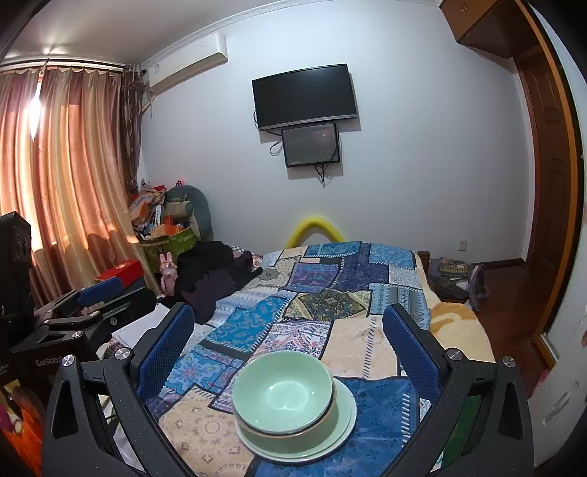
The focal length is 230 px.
Estimate the camera's range to the spot at pixel <337, 53>.
[A] 2.38 m
[B] 1.22 m
[C] 4.65 m
[D] 0.62 m
Answer: B
Looking at this photo, would you say the spot at pixel <396, 414> is nearer to the camera than the spot at pixel <233, 89>?
[A] Yes
[B] No
Answer: A
How far are the spot at pixel <233, 89> and the spot at pixel <337, 53> from each other?
[A] 0.88 m
[B] 1.63 m
Answer: A
